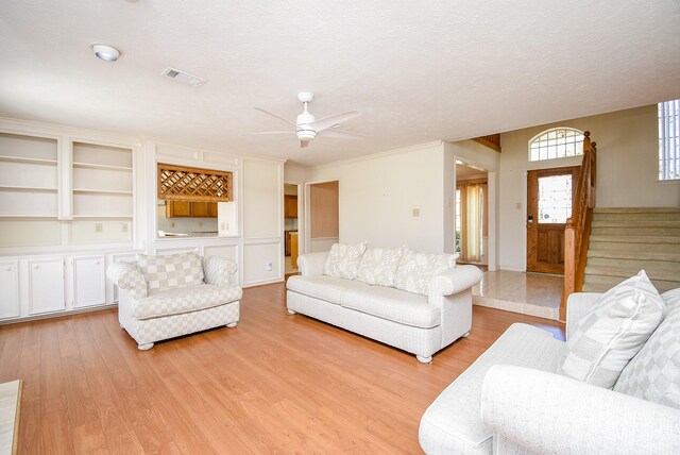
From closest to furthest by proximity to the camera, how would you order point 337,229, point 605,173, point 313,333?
point 313,333
point 605,173
point 337,229

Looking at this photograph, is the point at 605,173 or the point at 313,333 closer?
the point at 313,333

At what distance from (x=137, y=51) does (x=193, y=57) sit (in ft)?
1.22

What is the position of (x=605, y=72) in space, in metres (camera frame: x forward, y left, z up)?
(2.61, -2.24, 1.31)

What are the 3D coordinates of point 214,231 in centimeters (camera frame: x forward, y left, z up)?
(769, 314, -9)

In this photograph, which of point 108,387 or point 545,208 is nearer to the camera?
point 108,387

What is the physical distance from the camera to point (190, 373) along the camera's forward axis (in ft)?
8.12

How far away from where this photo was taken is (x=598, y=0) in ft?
5.73

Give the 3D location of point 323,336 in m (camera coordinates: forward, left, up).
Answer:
(3.26, 0.17, -1.15)

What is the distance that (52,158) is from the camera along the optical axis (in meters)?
4.22

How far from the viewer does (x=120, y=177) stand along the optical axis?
4734 mm

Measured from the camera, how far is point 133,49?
220 centimetres

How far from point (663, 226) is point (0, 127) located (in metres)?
8.66

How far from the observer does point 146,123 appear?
3.91m

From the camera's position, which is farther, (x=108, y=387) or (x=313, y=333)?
(x=313, y=333)

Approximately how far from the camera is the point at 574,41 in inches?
84.5

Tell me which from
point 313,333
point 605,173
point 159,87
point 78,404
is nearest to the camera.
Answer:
point 78,404

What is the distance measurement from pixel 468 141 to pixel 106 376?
588 cm

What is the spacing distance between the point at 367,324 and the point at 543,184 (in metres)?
5.18

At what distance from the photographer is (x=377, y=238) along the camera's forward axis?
19.0 ft

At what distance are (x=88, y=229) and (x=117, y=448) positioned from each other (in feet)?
12.7

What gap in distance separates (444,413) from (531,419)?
38 cm

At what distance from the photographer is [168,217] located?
6836 mm
